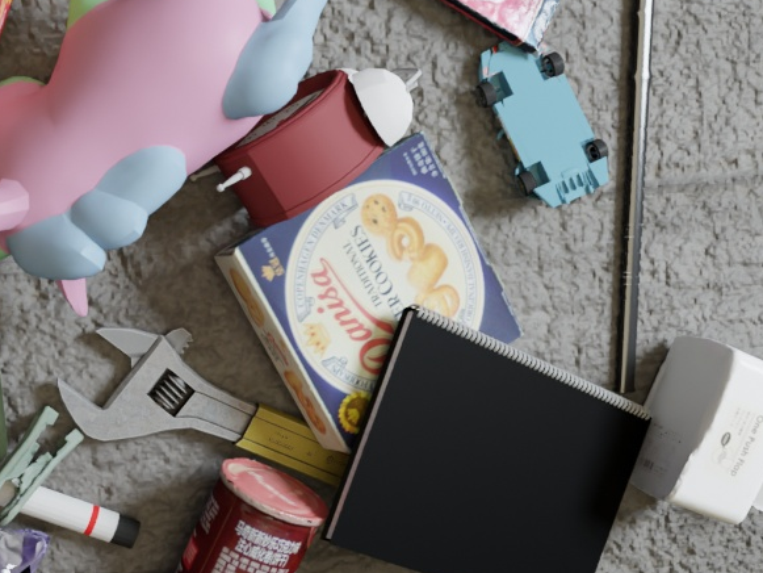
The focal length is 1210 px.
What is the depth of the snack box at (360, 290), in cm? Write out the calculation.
Opposite edges: (268, 357), (473, 233)
Physical size ≈ 14.7 cm
Size in pixels = sqrt((473 - 268)^2 + (357 - 233)^2) = 240 px
Distance from the camera = focal length * physical size / size in pixels = 1210 * 14.7 / 240 = 74.1 cm
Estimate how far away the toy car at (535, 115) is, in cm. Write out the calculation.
Opposite edges: (501, 43), (573, 201)
Physical size ≈ 10.9 cm
Size in pixels = sqrt((573 - 501)^2 + (201 - 43)^2) = 174 px
Distance from the camera = focal length * physical size / size in pixels = 1210 * 10.9 / 174 = 75.8 cm
